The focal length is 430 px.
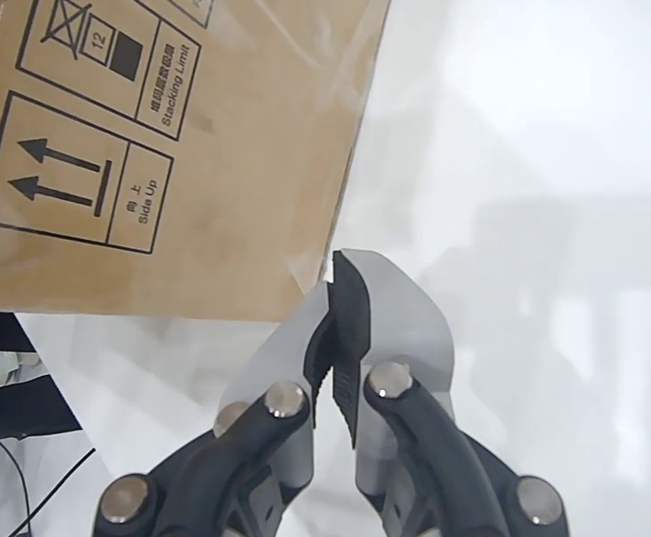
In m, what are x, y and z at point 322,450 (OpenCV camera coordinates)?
(-0.002, 0.095, 0.222)

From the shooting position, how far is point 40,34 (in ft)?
0.347

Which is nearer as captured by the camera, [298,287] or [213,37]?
[213,37]

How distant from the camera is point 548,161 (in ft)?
0.567

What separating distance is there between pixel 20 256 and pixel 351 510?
7.05 inches

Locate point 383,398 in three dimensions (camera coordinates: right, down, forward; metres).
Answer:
(0.010, 0.025, 0.079)

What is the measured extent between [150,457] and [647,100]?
0.342 meters

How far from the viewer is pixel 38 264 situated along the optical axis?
12.3 centimetres

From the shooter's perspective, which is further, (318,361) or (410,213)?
(410,213)

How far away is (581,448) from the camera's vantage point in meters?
0.157

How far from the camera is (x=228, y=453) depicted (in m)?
0.074

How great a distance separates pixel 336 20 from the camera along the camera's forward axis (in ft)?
0.637

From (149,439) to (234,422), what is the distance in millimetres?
258

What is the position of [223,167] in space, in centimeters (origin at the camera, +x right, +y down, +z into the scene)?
(-4.0, -3.7, 16.6)

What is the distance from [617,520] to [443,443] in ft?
0.432

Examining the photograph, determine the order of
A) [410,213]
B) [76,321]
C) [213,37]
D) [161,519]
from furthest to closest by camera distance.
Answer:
[76,321] → [410,213] → [213,37] → [161,519]

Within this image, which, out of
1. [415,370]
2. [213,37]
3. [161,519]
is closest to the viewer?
[161,519]

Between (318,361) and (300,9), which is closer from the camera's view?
(318,361)

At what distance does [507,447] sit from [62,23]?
8.18 inches

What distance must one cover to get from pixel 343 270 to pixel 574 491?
13.4 cm

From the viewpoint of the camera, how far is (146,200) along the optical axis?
144 mm

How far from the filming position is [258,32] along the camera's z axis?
0.161 meters

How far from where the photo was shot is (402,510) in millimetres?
79
